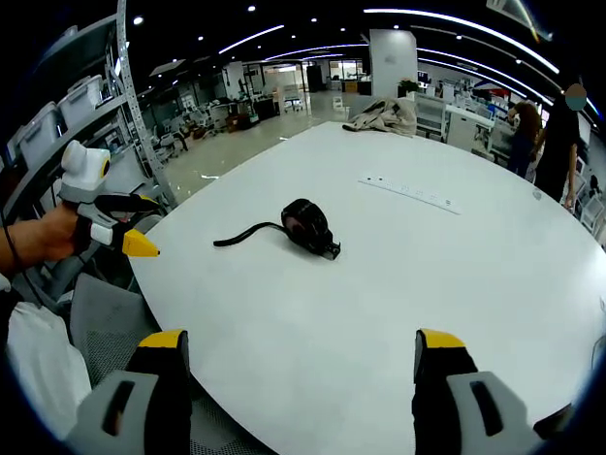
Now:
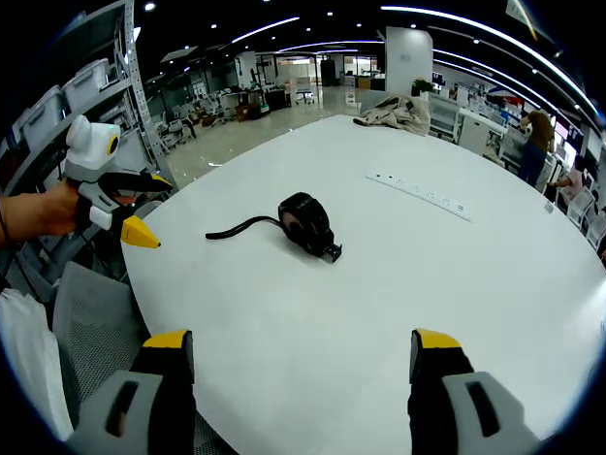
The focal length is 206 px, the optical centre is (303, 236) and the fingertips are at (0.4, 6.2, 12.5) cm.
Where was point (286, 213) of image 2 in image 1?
[289, 218]
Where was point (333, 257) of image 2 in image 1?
[333, 254]
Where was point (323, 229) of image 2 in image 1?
[322, 230]
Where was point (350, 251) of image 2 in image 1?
[349, 252]
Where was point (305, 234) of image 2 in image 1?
[307, 234]
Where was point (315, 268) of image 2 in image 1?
[317, 266]
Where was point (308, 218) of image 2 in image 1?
[309, 221]
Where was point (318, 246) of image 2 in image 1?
[319, 246]
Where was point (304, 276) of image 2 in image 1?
[308, 276]
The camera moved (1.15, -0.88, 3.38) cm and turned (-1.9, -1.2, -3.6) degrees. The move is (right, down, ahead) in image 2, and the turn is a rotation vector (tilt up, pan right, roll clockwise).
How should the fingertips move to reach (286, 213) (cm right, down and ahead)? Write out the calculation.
In image 1: (289, 218)
Lens distortion: small
With the camera's turn undone = (289, 218) rotated by (1.9, 1.2, 3.6) degrees = (295, 210)
Disparity in x = 295 - 286 = 9 px, too small to triangulate
Depth ~ 31.6 cm
Right of the camera = (x - centre x) * depth / focal length = (286 - 303) * 31.6 / 206 = -2.6 cm
Down from the camera = (y - centre y) * depth / focal length = (213 - 236) * 31.6 / 206 = -3.5 cm
Offset = (right, down, depth) - fingertips = (-2.6, -3.5, 31.6) - (0.4, 6.2, 12.5) = (-3.0, -9.7, 19.1) cm
Would closing now pinch that exact spot? no
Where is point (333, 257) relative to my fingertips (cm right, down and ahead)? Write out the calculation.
In image 1: (333, 254)
Lens distortion: small
With the camera's turn undone = (333, 254) rotated by (1.9, 1.2, 3.6) degrees = (336, 249)
Disparity in y = 249 - 257 = -8 px, too small to triangulate
Depth ~ 31.5 cm
Right of the camera = (x - centre x) * depth / focal length = (333 - 303) * 31.5 / 206 = 4.6 cm
Down from the camera = (y - centre y) * depth / focal length = (257 - 236) * 31.5 / 206 = 3.2 cm
Offset = (right, down, depth) - fingertips = (4.6, 3.2, 31.5) - (0.4, 6.2, 12.5) = (4.2, -3.0, 19.0) cm
Would closing now pinch that exact spot? no
